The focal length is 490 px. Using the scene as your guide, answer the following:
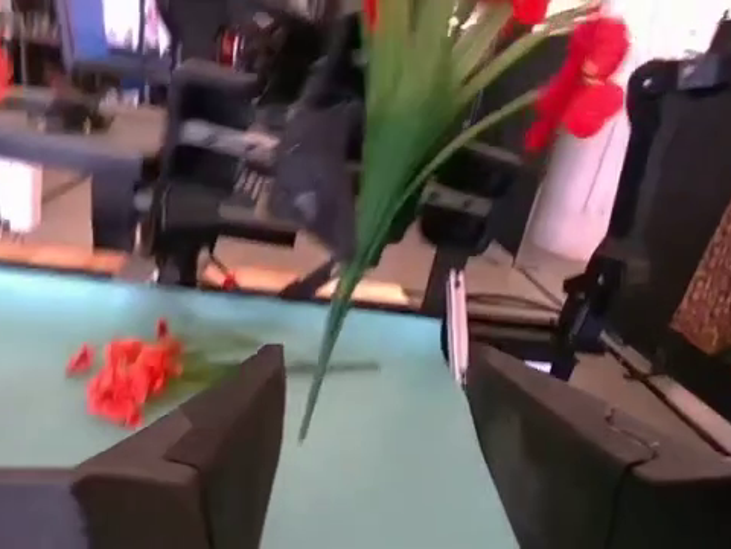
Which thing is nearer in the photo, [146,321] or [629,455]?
[629,455]

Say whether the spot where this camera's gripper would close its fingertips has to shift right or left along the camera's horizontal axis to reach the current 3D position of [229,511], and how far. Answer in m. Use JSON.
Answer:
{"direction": "left", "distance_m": 0.022}

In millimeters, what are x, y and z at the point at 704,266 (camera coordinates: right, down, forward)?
(1571, -39, 2376)

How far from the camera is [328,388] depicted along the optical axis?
1.776 feet

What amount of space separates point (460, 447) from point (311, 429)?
15.0 cm

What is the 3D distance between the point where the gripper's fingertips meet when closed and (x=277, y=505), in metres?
0.324

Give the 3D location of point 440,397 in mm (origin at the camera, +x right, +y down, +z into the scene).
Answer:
(86, 141, 573)

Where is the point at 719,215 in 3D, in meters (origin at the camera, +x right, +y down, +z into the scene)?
(1.612, -0.267, 2.338)

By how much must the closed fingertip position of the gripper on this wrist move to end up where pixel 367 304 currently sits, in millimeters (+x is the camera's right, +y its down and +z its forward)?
(-1, 22, 587)

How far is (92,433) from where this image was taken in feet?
1.333

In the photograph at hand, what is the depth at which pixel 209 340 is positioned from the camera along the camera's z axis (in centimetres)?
55.8

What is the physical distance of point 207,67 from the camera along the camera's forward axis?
0.223 meters

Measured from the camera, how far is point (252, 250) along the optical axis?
35.95 inches

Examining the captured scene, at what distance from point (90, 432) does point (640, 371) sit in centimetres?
291.4

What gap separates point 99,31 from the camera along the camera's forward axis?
2.657ft

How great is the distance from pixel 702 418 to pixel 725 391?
231mm

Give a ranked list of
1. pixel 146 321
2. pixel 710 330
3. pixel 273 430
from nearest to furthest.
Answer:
pixel 273 430 < pixel 146 321 < pixel 710 330

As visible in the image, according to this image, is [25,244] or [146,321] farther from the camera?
[25,244]

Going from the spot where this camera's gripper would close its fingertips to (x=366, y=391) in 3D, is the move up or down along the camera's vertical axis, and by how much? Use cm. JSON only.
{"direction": "down", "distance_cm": 11.0}

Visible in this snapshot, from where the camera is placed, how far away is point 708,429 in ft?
7.714

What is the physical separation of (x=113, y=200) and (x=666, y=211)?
8.775 feet

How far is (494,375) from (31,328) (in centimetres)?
58.7

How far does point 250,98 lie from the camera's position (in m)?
0.237

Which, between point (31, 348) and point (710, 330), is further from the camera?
point (710, 330)

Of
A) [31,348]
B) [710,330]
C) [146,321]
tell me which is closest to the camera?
[31,348]

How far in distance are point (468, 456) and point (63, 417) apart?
0.377 m

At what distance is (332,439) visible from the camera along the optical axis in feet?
1.529
